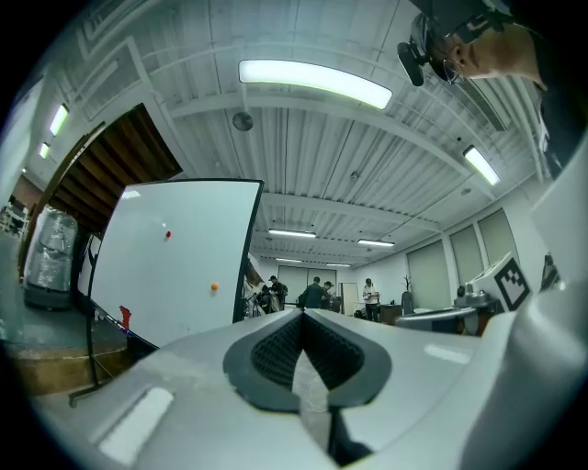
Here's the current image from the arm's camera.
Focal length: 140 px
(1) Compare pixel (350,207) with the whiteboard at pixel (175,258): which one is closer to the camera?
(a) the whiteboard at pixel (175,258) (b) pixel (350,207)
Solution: a
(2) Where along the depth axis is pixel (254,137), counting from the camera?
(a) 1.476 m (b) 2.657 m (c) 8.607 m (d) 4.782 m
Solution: a
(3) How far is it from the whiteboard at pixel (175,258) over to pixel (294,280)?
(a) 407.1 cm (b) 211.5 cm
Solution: a
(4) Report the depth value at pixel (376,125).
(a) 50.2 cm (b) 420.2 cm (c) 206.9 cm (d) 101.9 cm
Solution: d
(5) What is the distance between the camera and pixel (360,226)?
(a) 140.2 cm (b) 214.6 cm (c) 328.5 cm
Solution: c
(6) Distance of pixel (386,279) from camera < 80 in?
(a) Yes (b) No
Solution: b
